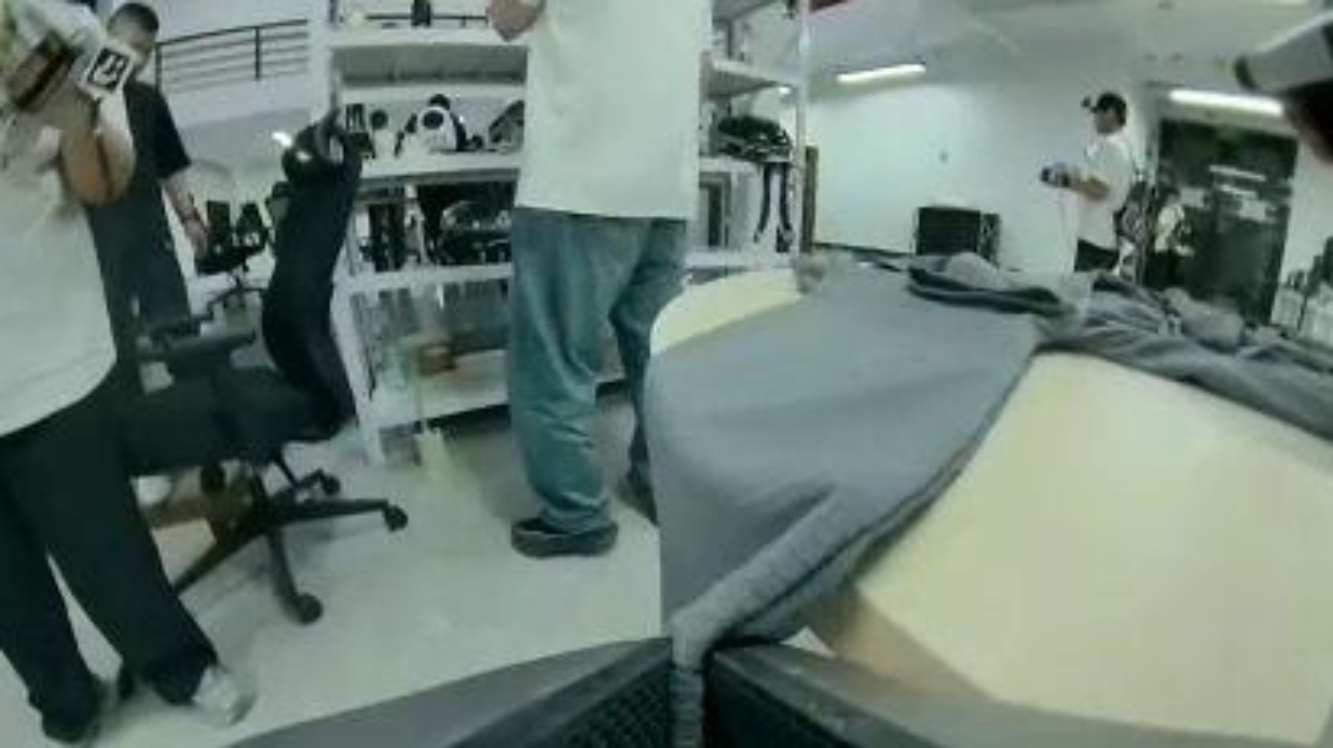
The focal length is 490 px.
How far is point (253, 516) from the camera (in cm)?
103.4
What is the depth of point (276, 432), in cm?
94.4
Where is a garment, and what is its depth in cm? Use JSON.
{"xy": [590, 280], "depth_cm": 100.2}
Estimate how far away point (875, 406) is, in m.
0.18
